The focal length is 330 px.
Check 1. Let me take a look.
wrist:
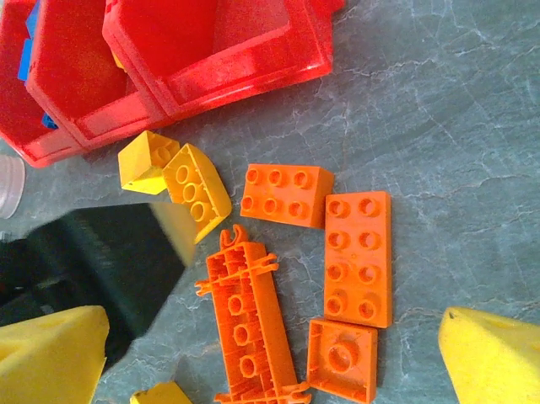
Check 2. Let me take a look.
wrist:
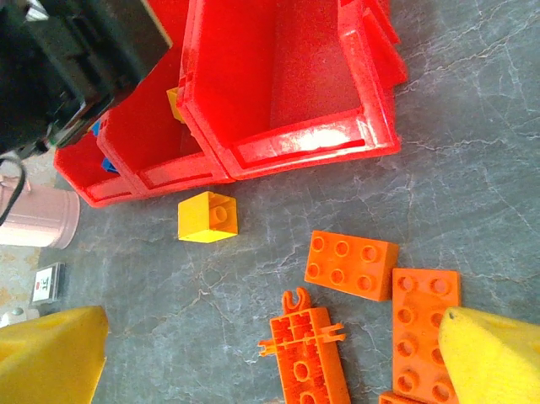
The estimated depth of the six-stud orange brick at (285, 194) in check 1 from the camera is 0.179 metres.
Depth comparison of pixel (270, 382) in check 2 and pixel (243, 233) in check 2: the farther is pixel (243, 233) in check 2.
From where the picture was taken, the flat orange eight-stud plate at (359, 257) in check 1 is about 0.160 metres away.
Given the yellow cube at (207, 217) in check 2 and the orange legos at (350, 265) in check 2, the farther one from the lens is the yellow cube.
